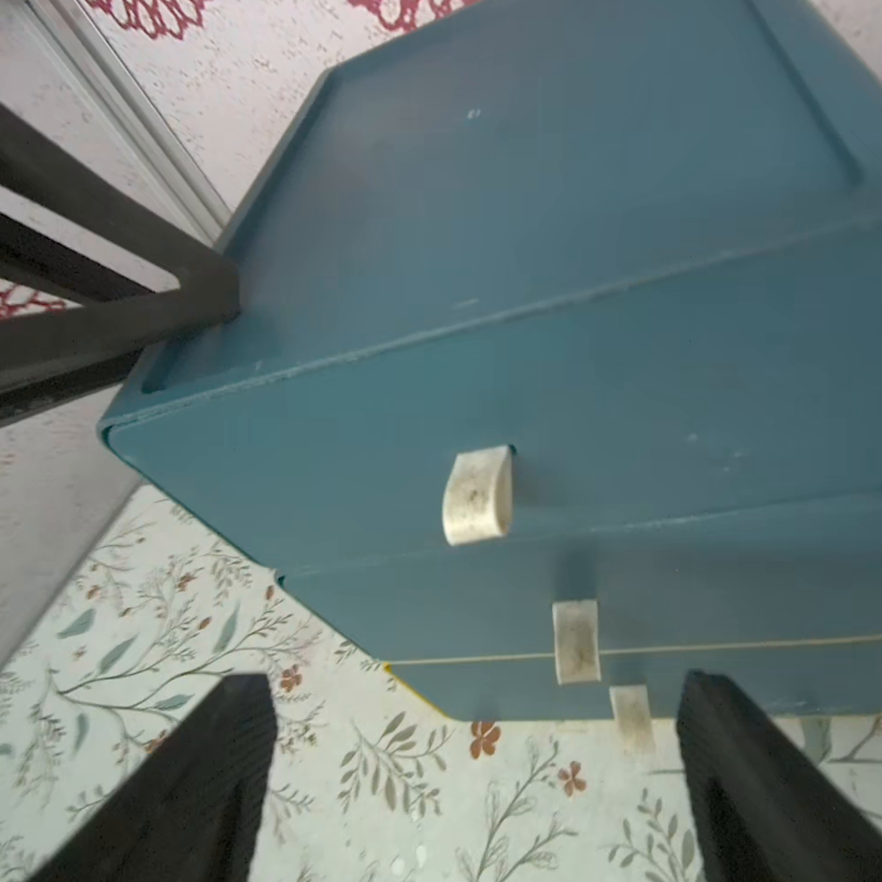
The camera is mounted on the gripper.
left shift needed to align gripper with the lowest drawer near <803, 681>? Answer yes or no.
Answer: no
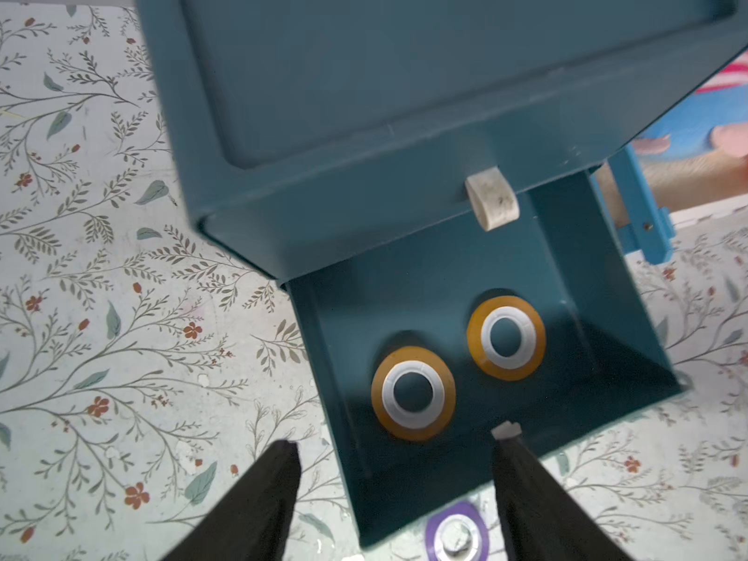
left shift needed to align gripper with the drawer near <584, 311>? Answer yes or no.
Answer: no
